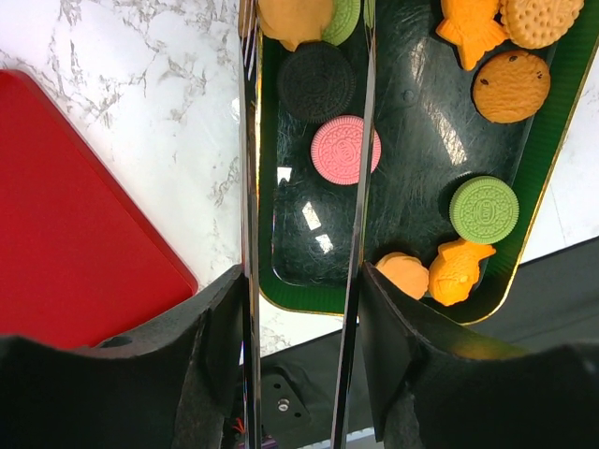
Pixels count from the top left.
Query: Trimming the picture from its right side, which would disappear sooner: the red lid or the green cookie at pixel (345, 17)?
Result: the green cookie
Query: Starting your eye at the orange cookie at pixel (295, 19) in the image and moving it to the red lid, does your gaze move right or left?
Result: left
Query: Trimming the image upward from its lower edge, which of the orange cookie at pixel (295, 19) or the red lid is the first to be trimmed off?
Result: the red lid
